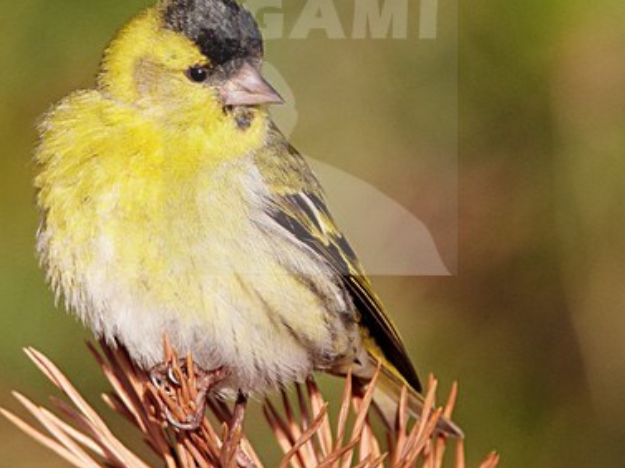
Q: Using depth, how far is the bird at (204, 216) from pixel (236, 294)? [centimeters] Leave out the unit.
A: 1.8
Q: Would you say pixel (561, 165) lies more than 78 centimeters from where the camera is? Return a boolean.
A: False
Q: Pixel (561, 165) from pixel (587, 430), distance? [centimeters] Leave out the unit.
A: 5.9
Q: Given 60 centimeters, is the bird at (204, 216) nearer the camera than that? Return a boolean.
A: True
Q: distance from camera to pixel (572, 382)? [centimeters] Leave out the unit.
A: 40.2
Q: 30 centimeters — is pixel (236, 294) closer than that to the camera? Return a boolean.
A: False
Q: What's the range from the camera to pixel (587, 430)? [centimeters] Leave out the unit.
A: 40.0
